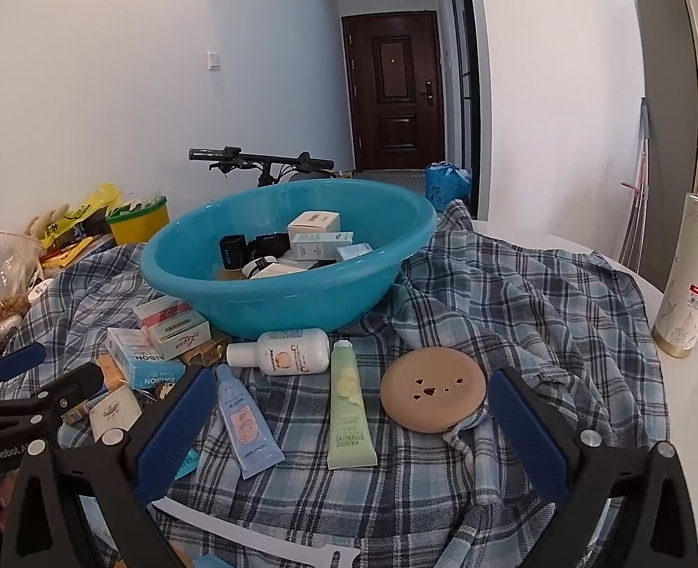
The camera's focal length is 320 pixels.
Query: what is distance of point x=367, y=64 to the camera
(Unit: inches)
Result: That's 133.7 in.
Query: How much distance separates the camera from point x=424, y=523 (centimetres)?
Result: Roughly 14.8 cm from the viewpoint.
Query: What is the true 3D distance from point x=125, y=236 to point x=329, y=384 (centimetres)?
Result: 57.4 cm or so.
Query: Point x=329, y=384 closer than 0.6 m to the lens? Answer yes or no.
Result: yes
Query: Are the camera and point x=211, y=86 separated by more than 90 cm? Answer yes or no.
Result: yes
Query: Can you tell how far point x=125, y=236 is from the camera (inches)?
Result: Looks like 22.1 in.
